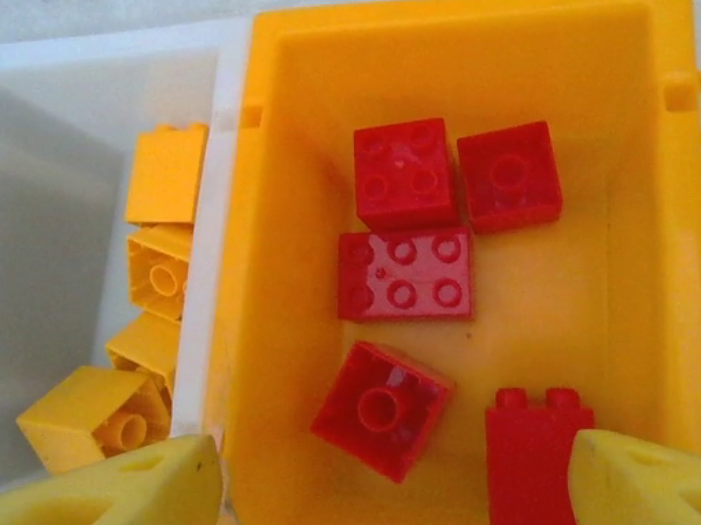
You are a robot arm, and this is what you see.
Compared with the fingertips, the orange-yellow bin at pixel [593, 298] sits off to the side by 73mm right.
From the viewpoint of this photo, the orange-yellow bin is 193mm away.
